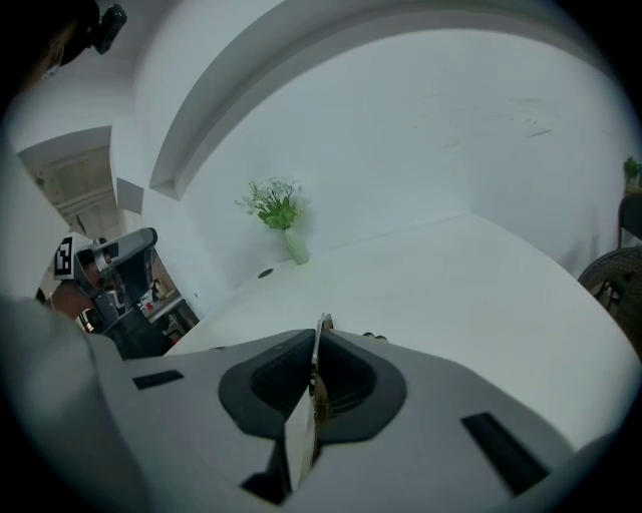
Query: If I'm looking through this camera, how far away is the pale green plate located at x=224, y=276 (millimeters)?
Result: No pale green plate in view, so I can't say.
